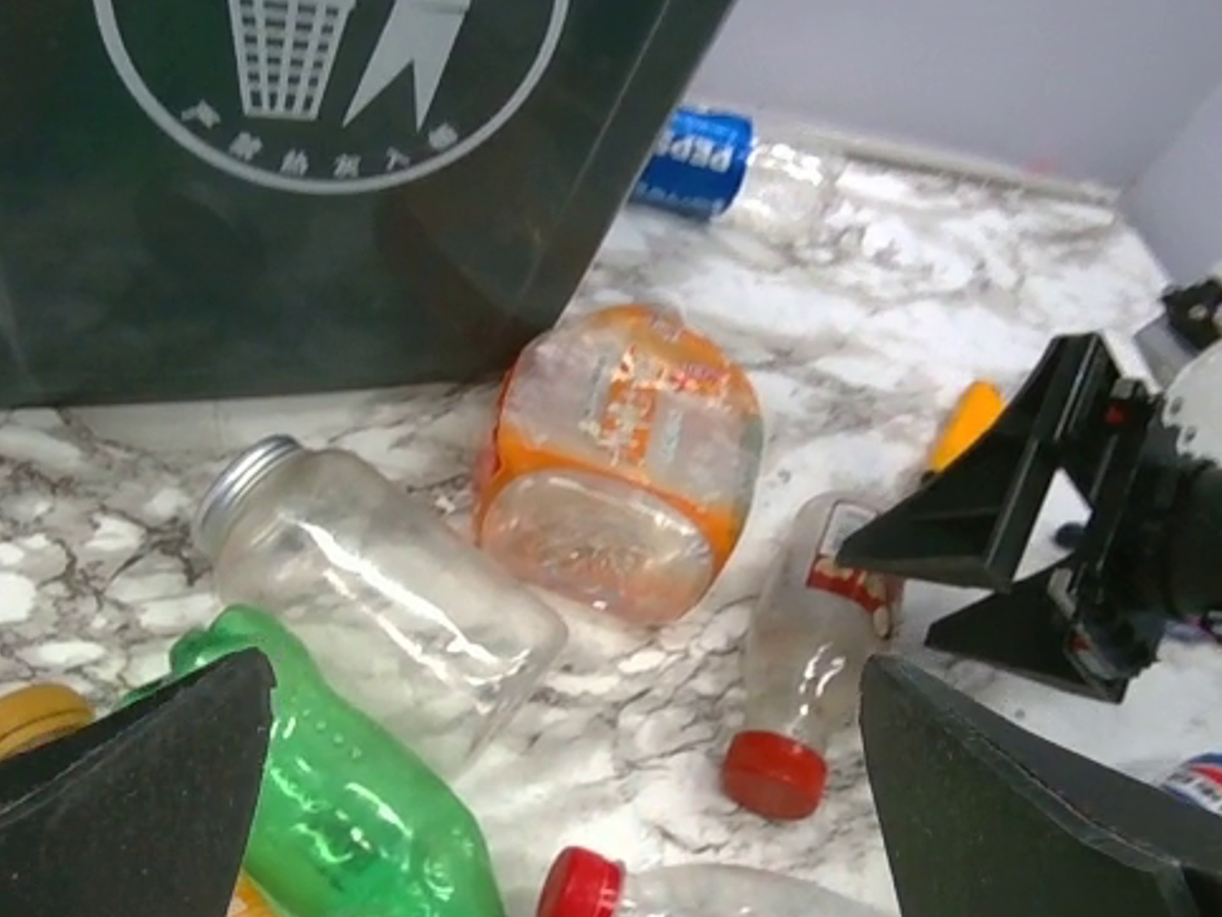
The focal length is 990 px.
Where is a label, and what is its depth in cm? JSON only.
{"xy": [693, 175], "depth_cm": 57.5}
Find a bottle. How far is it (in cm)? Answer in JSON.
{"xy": [627, 445], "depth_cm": 42.5}
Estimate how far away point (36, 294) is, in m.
0.330
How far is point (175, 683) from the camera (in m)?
0.130
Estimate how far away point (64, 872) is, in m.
0.093
